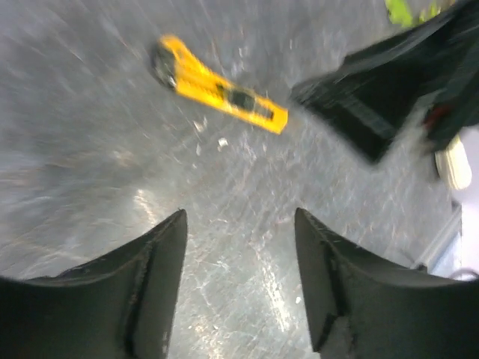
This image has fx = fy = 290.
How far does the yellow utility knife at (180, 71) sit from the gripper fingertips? 0.115 m
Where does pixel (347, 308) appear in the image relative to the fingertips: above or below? below
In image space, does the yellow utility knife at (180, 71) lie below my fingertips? no
